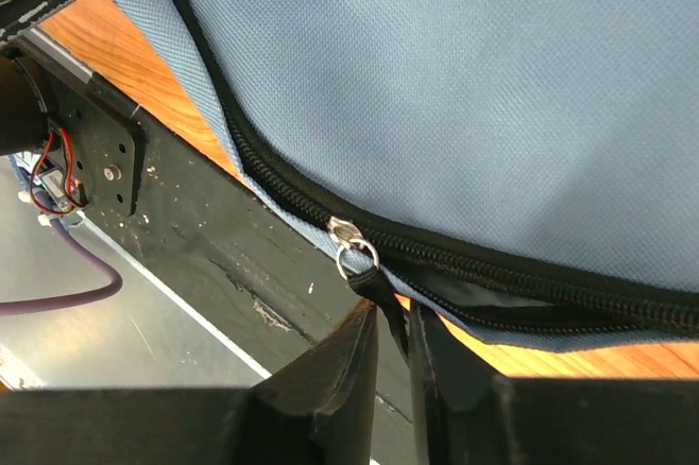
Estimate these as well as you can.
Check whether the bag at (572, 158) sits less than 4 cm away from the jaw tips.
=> No.
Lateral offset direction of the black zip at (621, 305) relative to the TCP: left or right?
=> right
